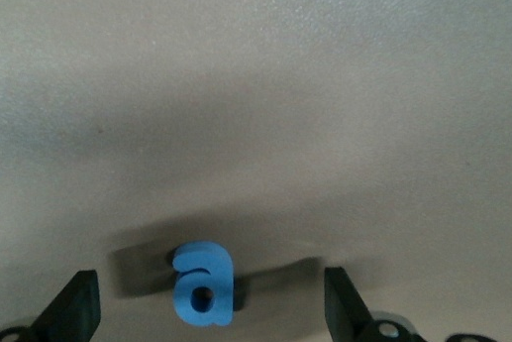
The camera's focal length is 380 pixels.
<question>Measure the gap from the fingertips to the blue letter. Use inches.</question>
<answer>0.4</answer>
